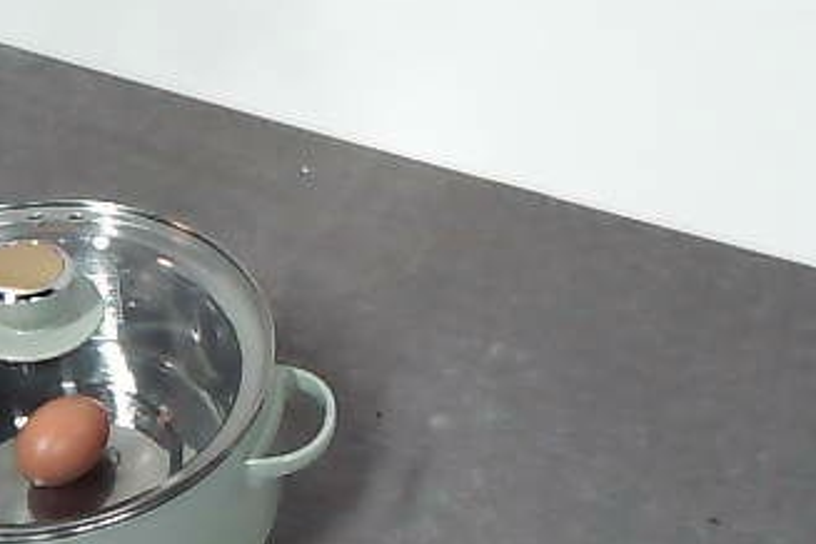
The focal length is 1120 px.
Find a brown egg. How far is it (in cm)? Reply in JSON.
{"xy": [61, 445], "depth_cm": 59.7}
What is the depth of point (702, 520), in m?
0.70
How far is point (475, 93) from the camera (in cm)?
88.2
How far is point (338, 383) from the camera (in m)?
0.75
